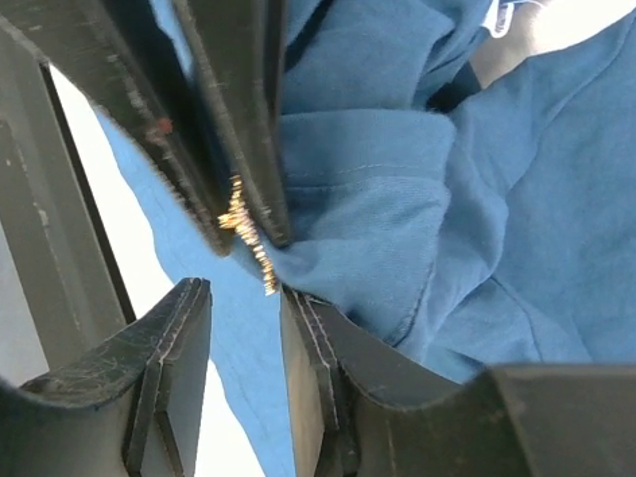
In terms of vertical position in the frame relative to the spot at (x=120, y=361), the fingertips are further up.
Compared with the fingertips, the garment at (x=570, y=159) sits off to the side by 13 centimeters right.
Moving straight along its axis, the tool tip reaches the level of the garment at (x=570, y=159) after 7 centimeters.
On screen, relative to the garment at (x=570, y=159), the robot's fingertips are lower.
